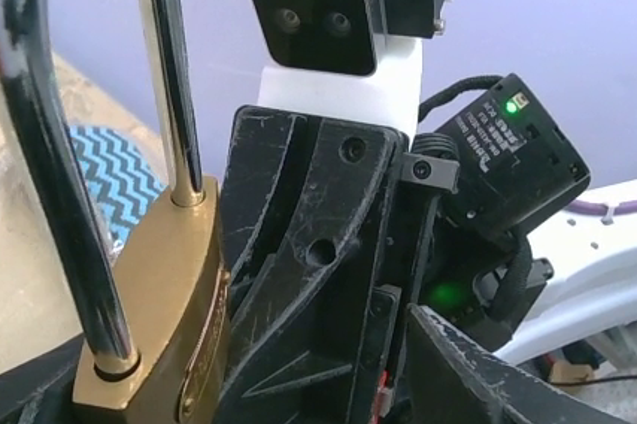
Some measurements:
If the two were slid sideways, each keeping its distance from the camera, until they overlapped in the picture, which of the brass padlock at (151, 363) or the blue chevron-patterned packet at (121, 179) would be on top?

the brass padlock

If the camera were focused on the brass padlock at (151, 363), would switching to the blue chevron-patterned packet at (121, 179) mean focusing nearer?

no

